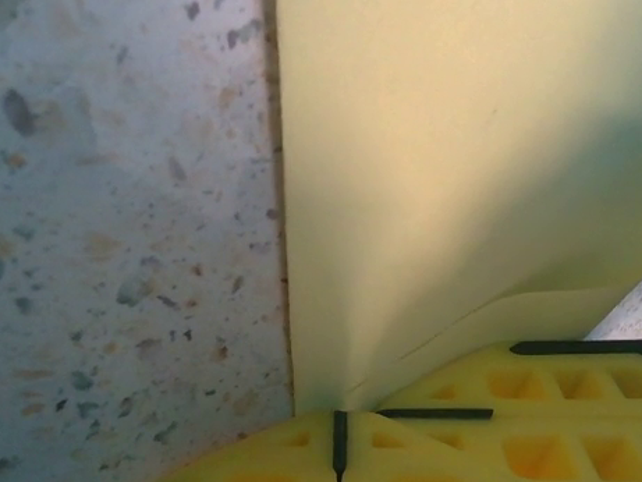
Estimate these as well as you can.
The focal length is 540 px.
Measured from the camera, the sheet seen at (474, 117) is 8.3 centimeters away.
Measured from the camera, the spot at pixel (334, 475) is 6.8 centimeters away.
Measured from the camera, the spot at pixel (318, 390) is 8.8 centimeters away.
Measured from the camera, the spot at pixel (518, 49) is 8.3 centimeters away.
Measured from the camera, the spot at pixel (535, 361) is 11.0 centimeters away.
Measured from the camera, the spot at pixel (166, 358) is 6.7 centimeters away.
